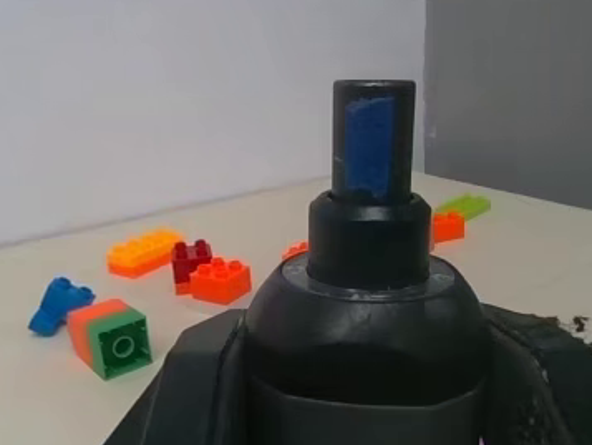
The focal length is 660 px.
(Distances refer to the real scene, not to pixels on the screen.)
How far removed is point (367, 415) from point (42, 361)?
0.363 meters

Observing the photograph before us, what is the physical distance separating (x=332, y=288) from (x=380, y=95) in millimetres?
25

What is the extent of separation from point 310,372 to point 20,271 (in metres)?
0.530

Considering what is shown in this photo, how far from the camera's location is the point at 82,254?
590mm

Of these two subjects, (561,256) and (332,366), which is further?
(561,256)

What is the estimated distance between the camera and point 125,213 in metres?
0.682

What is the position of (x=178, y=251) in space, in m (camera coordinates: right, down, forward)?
(-0.090, 0.023, 0.505)

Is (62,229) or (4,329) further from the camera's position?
(62,229)

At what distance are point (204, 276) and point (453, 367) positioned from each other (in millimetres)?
409

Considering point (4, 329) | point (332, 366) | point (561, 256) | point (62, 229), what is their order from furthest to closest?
1. point (62, 229)
2. point (561, 256)
3. point (4, 329)
4. point (332, 366)

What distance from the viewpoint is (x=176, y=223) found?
0.669 m

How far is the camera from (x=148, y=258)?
0.548 meters

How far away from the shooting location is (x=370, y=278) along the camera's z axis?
83mm

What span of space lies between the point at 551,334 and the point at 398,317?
0.020 m

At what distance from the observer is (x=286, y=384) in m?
0.081

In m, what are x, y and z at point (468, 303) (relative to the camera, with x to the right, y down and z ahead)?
(0.023, 0.011, 0.086)

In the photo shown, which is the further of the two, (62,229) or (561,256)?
(62,229)

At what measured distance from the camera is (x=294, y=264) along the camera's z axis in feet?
0.300

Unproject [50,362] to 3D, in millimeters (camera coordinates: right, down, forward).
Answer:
(-149, 86, 393)

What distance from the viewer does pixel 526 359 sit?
76 millimetres

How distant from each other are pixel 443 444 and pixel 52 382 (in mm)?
337

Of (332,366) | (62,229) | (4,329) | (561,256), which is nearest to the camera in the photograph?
(332,366)

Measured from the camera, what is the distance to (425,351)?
0.257 ft
